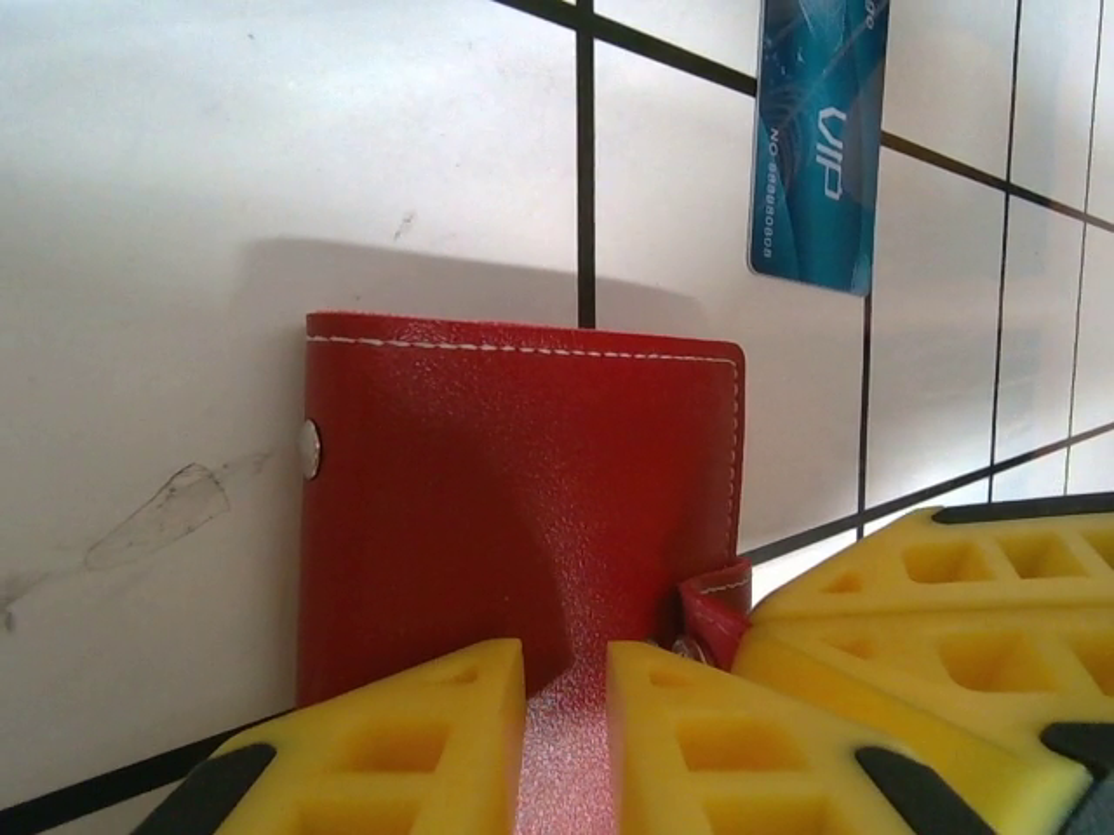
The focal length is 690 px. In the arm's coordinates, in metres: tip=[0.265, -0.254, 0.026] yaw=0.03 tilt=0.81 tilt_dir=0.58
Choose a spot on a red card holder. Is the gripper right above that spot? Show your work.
Red card holder: at (523, 489)
Going straight down, the gripper lands at: (550, 666)
Gap right in the picture ~ -0.005 m
Gap up in the picture ~ 0.026 m
Picture right, in the arm's axes = (cos(yaw), sin(yaw)) = (cos(0.03), sin(0.03)) = (1.000, 0.030)
Picture up, in the arm's axes = (-sin(yaw), cos(yaw)) = (-0.030, 1.000)
Move = gap right * picture right + gap up * picture up = -0.005 * (1.000, 0.030) + 0.026 * (-0.030, 1.000) = (-0.006, 0.026) m
Goal = tip + move = (0.265, -0.254) + (-0.006, 0.026) = (0.259, -0.228) m
Length of the move = sqrt((-0.006)**2 + 0.026**2) = 0.027 m
Lined up (within 0.02 m)? 0.027 >= 0.02, so no
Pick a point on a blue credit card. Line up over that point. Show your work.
Blue credit card: at (818, 140)
Going straight down, the gripper lands at: (550, 666)
Gap right in the picture ~ 0.091 m
Gap up in the picture ~ 0.094 m
Picture right, in the arm's axes = (cos(yaw), sin(yaw)) = (cos(0.03), sin(0.03)) = (1.000, 0.030)
Picture up, in the arm's axes = (-sin(yaw), cos(yaw)) = (-0.030, 1.000)
Move = gap right * picture right + gap up * picture up = 0.091 * (1.000, 0.030) + 0.094 * (-0.030, 1.000) = (0.088, 0.097) m
Goal = tip + move = (0.265, -0.254) + (0.088, 0.097) = (0.353, -0.157) m
Length of the move = sqrt(0.088**2 + 0.097**2) = 0.131 m
Already lined up (within 0.02 m)? 0.131 >= 0.02, so no
